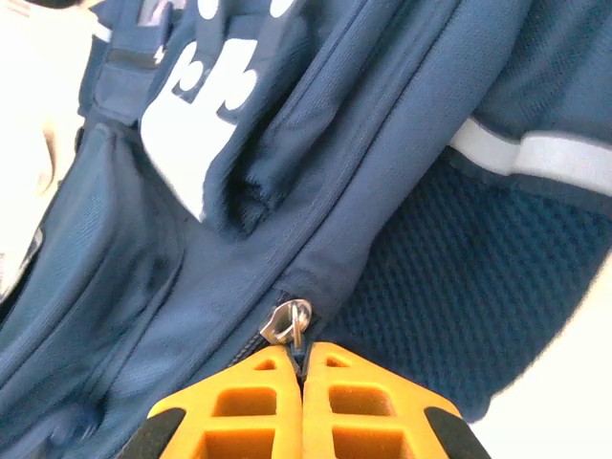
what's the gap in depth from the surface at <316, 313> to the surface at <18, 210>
0.454 m.
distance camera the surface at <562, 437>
0.162 m.
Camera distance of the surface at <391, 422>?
0.059 m.
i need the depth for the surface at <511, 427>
0.173 m.
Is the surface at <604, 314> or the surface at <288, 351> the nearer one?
The surface at <288, 351>.
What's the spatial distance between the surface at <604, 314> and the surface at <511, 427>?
0.067 m.
